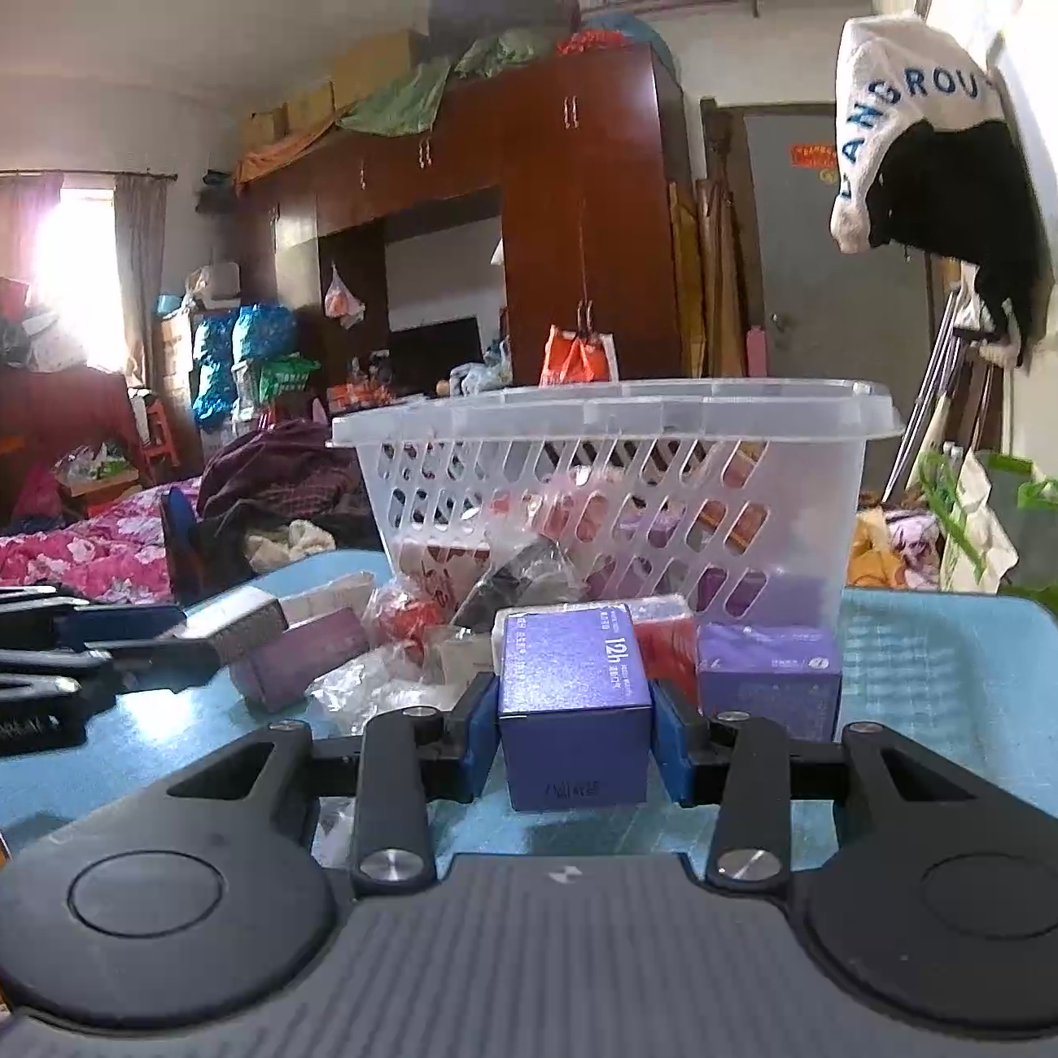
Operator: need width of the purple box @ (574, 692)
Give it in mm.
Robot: 32
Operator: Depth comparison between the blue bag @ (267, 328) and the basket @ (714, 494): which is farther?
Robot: blue bag
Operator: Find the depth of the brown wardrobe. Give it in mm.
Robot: 2162
